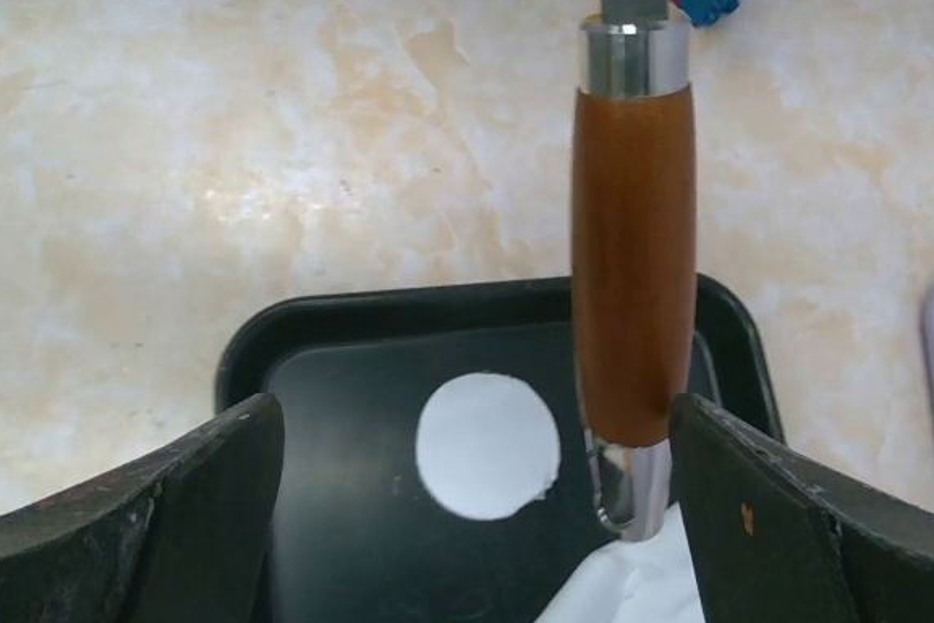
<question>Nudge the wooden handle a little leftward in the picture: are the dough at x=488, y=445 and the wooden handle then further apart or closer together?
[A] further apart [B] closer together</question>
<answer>B</answer>
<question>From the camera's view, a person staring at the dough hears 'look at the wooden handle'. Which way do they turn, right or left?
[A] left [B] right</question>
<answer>B</answer>
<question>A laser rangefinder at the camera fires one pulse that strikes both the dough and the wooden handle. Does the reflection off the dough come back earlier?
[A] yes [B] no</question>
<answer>B</answer>
